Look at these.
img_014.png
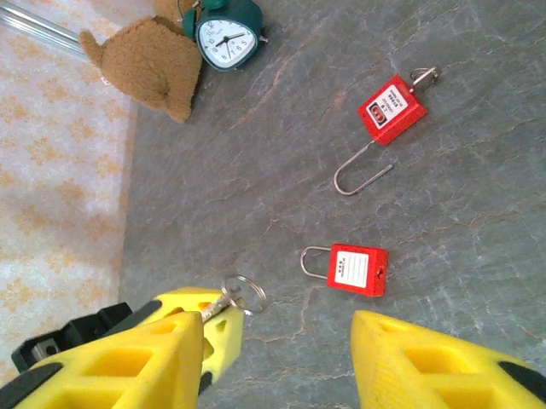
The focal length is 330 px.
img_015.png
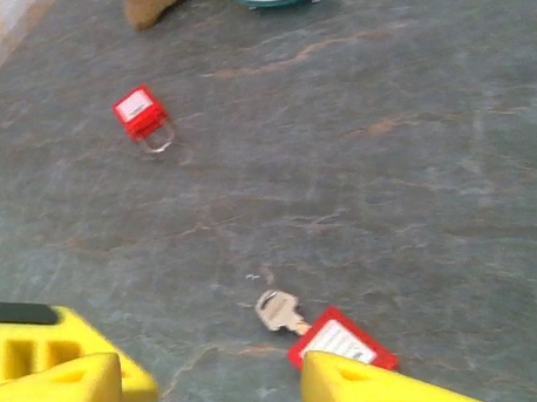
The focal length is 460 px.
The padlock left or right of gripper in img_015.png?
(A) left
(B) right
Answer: (A)
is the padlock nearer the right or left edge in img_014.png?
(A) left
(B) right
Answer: (B)
